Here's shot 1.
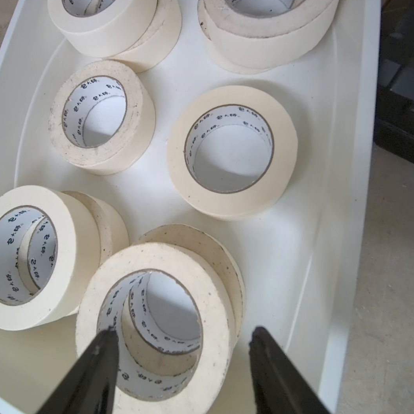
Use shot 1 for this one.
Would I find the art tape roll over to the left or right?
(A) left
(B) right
A
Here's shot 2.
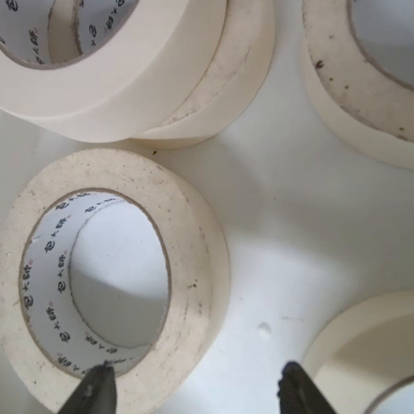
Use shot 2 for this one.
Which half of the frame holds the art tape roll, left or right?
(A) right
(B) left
B
